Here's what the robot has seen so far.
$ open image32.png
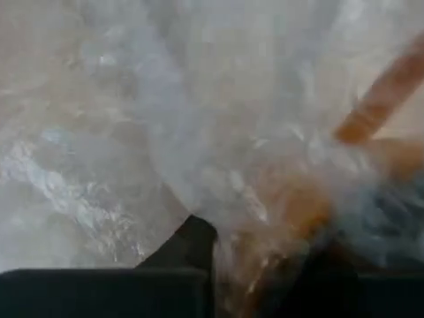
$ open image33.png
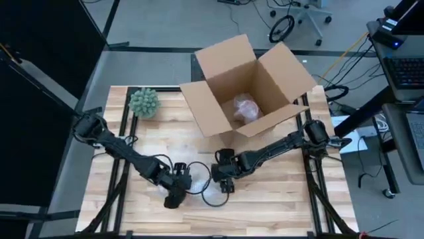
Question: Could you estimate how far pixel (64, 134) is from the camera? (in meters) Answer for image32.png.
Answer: about 0.131 m

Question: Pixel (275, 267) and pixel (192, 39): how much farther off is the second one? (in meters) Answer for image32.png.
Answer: about 0.080 m

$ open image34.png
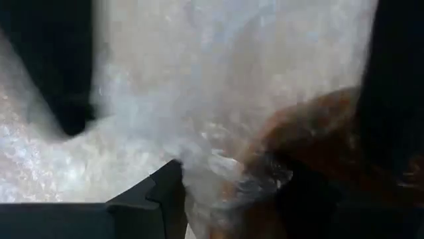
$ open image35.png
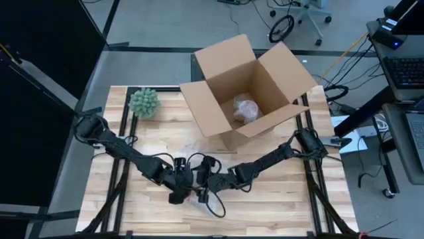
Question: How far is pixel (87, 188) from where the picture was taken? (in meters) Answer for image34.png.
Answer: about 0.152 m

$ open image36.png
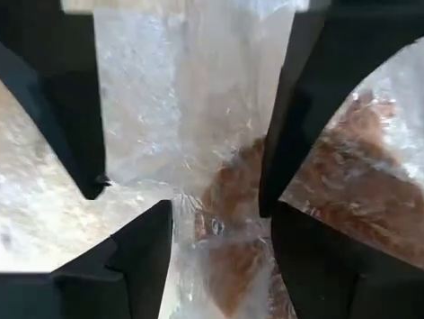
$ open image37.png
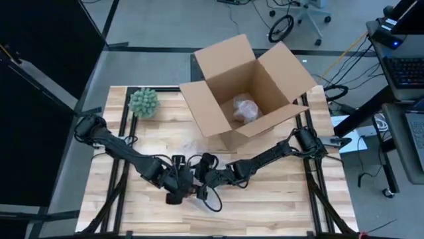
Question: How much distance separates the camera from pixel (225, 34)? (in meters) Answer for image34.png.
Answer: about 0.160 m

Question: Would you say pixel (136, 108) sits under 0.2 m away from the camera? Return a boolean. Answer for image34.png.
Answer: true

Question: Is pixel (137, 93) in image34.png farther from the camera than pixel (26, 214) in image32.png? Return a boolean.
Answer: true

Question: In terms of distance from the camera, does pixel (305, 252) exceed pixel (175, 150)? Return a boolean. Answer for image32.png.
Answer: false

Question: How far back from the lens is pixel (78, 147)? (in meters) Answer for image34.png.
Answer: about 0.155 m

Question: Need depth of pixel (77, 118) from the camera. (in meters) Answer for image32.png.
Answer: about 0.132 m

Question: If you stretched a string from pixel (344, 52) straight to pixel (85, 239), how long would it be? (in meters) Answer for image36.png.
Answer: about 0.218 m

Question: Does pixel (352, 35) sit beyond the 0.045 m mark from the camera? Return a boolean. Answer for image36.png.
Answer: true

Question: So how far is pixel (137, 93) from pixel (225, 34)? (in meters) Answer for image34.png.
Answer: about 0.079 m

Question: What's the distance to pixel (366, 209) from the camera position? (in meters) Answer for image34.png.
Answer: about 0.049 m

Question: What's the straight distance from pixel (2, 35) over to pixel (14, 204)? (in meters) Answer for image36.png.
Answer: about 0.193 m

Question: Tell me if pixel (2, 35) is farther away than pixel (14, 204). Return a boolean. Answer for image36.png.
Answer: false

